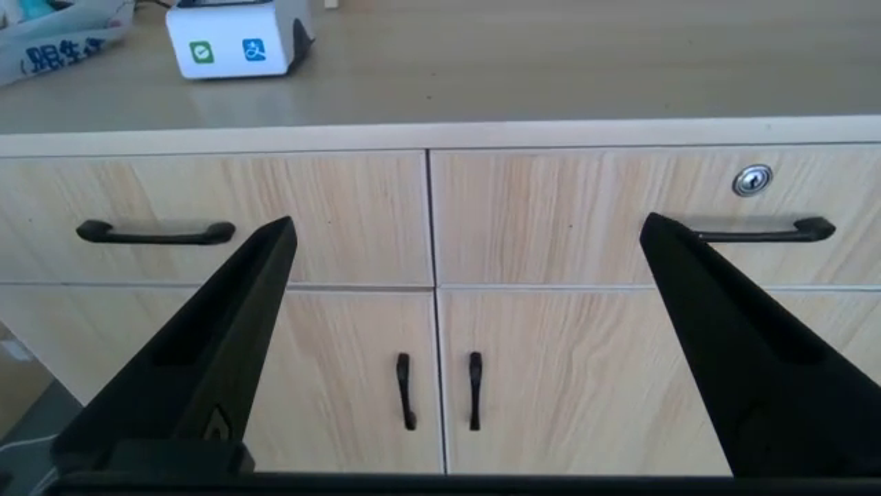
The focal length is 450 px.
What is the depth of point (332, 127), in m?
0.296
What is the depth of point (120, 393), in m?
0.069
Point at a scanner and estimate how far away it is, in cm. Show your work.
Location: (236, 37)
Endpoints: (171, 39), (313, 39)
Apparent span = 313 - 171 = 142 px
True span ≈ 11.6 cm
Depth = focal length · true span / apparent span = 450 · 11.6 / 142 = 36.8 cm
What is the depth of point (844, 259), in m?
0.348
